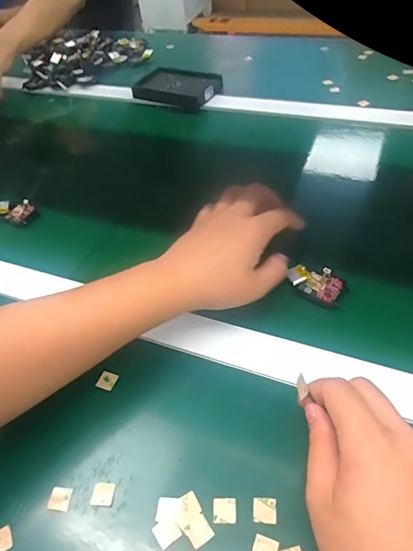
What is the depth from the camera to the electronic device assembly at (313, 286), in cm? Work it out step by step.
Opposite edges: (289, 269), (338, 299)
Physical size across the view ≈ 5.6 cm
Size in pixels = sqrt((338 - 289)^2 + (299 - 269)^2) = 57 px
Focal length ≈ 420 px
Distance from the camera = focal length * physical size / size in pixels = 420 * 5.6 / 57 = 41.3 cm
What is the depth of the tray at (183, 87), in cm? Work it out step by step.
Opposite edges: (136, 82), (222, 93)
Physical size across the view ≈ 15.0 cm
Size in pixels = sqrt((222 - 136)^2 + (93 - 82)^2) = 87 px
Distance from the camera = focal length * physical size / size in pixels = 420 * 15.0 / 87 = 72.4 cm
